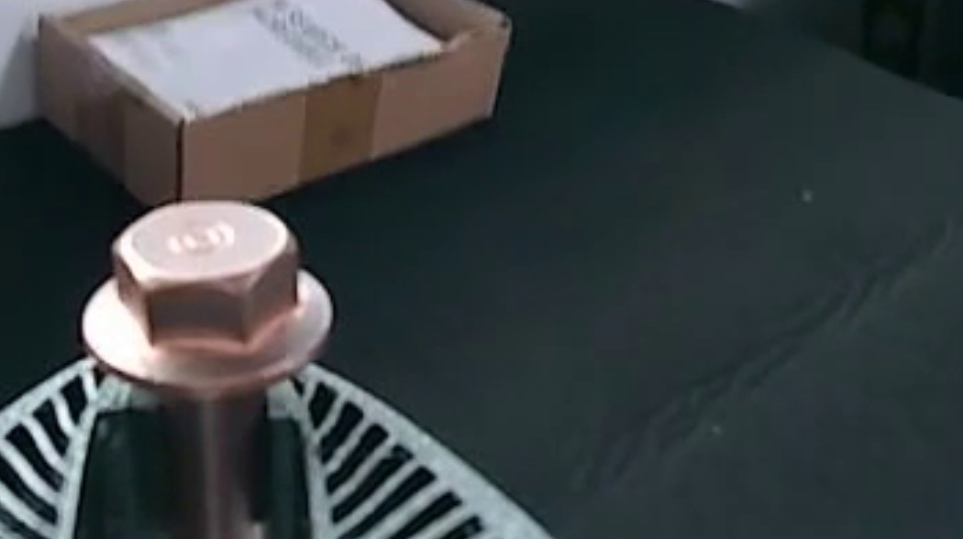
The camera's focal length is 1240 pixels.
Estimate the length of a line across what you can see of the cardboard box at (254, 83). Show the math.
Real size ≈ 20.3 cm
Edge pixels: (61, 129), (508, 23)
Apparent size = √((508 − 61)² + (129 − 23)²) = 459 px
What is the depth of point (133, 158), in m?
0.491
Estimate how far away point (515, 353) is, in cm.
41.1
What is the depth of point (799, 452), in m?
0.388
